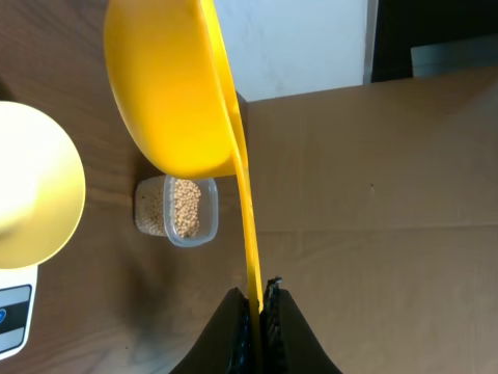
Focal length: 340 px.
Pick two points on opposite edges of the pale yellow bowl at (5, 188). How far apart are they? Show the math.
Physical span ≈ 11.4 cm
Edge pixels: (5, 102), (5, 268)
Span in pixels = 268 − 102 = 166 px
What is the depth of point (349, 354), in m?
0.879
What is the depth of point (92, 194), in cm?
41.7
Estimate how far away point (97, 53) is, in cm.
43.7
